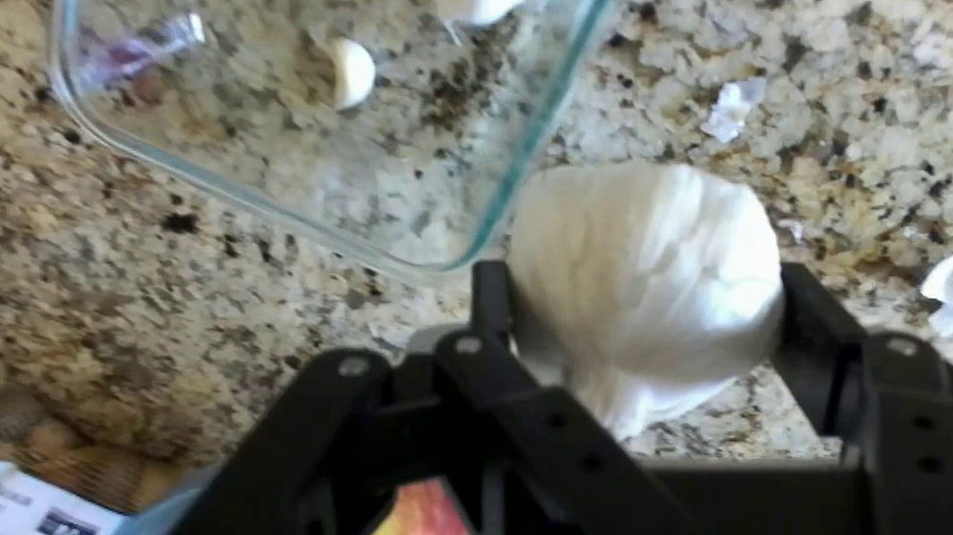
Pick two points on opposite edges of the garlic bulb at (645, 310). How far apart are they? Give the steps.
Actual size ≈ 5.2 cm
Endpoints: (636, 160), (653, 424)
Size in the image = √((653 - 636)² + (424 - 160)²) = 265 px
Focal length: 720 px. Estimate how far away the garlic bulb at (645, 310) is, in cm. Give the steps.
Depth = focal length × actual size / size in the image = 720 × 5.2 / 265 = 14.1 cm
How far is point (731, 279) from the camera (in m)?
0.14
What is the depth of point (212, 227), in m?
0.34
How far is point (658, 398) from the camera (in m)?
0.14
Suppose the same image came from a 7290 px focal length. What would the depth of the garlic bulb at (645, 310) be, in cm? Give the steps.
Depth = focal length × actual size / size in the image = 7290 × 5.2 / 265 = 143.0 cm
